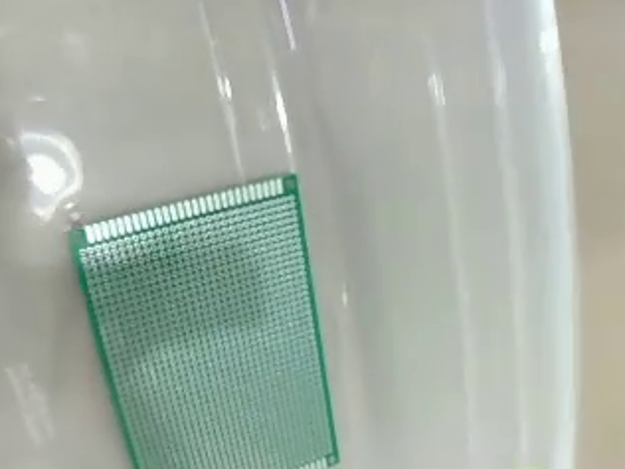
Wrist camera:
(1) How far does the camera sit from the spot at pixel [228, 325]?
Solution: 252 mm.
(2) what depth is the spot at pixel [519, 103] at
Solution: Somewhere near 175 mm.
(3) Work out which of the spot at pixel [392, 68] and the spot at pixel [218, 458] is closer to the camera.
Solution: The closer one is the spot at pixel [392, 68].
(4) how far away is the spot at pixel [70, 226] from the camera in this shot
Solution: The spot at pixel [70, 226] sits about 220 mm away.
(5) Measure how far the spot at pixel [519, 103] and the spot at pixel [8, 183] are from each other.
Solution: Estimated: 151 mm.
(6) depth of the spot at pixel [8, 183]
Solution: Maybe 209 mm.
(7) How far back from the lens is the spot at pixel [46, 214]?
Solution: 216 mm from the camera.
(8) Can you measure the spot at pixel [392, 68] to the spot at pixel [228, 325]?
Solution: Approximately 105 mm.
